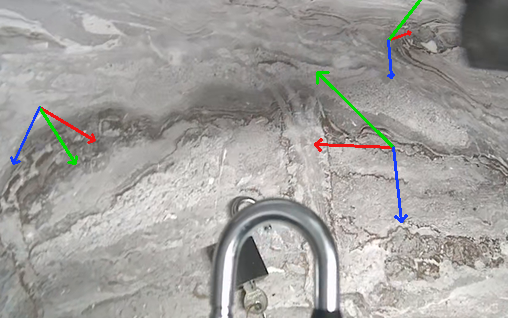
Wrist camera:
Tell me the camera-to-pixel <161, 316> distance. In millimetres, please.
253 mm.

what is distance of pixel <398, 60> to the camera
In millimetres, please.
About 439 mm.

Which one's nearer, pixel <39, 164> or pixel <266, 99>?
Pixel <39, 164>, I think.

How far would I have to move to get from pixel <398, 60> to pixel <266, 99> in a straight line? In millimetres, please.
It's about 172 mm.

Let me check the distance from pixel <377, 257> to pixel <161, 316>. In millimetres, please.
It comes to 166 mm.

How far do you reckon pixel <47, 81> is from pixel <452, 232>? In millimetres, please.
~349 mm

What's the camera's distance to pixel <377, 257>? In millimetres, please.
Roughly 310 mm from the viewpoint.

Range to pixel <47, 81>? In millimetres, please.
Estimated at 322 mm.

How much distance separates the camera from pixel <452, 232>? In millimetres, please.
Around 338 mm.

